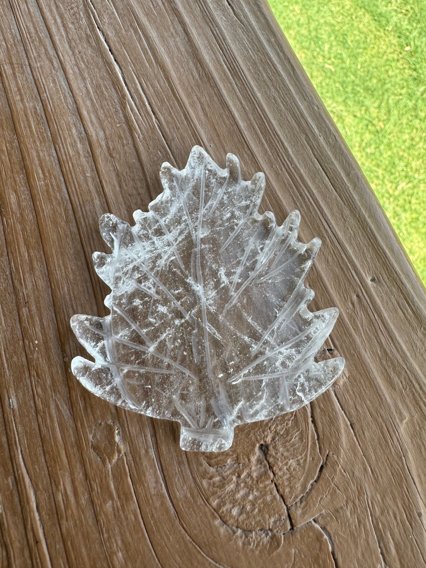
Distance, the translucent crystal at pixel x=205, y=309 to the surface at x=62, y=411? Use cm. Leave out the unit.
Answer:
3.7
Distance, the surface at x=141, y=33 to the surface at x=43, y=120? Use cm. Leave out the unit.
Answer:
3.3
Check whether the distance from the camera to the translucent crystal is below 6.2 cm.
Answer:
No
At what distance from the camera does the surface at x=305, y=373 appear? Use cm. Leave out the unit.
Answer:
12.8
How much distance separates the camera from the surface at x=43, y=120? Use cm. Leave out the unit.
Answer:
14.3
